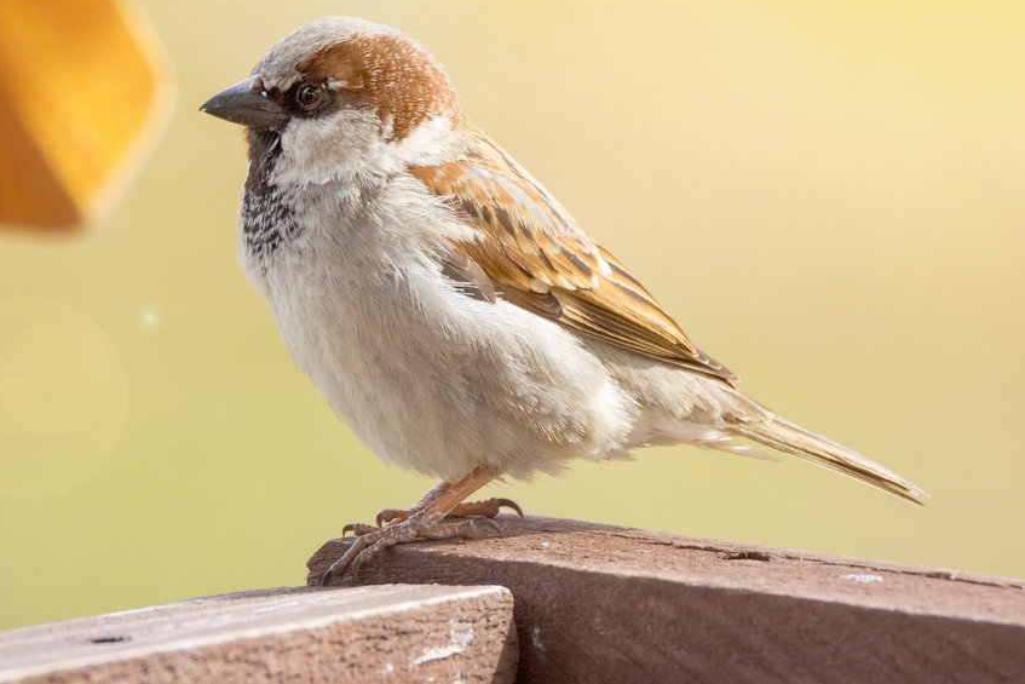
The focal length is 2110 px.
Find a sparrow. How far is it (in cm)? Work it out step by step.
Position in the image: (458, 291)
Edge pixels: (231, 87), (917, 501)
Size in pixels = √((917 - 231)² + (501 - 87)²) = 801 px
Actual size ≈ 13.7 cm
Distance = focal length × actual size / size in pixels = 2110 × 13.7 / 801 = 36.1 cm
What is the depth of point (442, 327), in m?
0.346
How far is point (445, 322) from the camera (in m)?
0.346
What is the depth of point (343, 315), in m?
0.346
